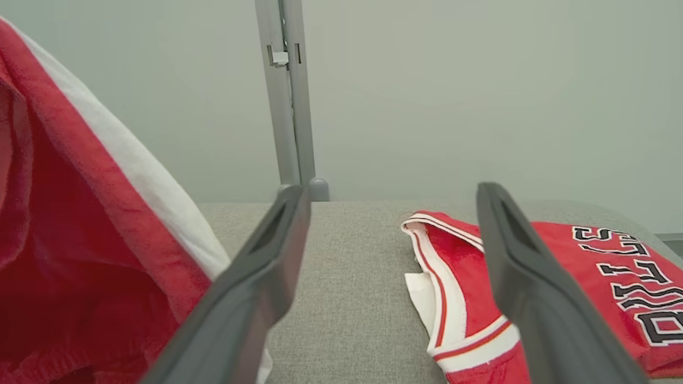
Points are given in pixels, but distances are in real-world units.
Query: If I drew a straight line from the spot at [339, 309] to the spot at [598, 199], how long would it be?
Result: 72.6 cm
Query: Between the spot at [467, 104] and the spot at [339, 309], which is further from where the shot was taken?
Result: The spot at [467, 104]
Query: Let me know the depth of the spot at [122, 97].
Result: 74.9 cm
Query: When you look at this picture and think about how far things are from the camera, which would you say is nearer, the spot at [257, 338] or the spot at [468, 105]?
Result: The spot at [257, 338]
Query: Say the depth of the spot at [284, 64].
Result: 71.4 cm
Query: So how far away from us is the spot at [598, 199] in this picture?
Result: 81.8 cm
Query: How far apart are the spot at [284, 64] and the spot at [468, 105] in real space, point to point?
Result: 33.5 cm
Query: Any idea how far the spot at [122, 97] is from the spot at [467, 104]?
Result: 60.9 cm
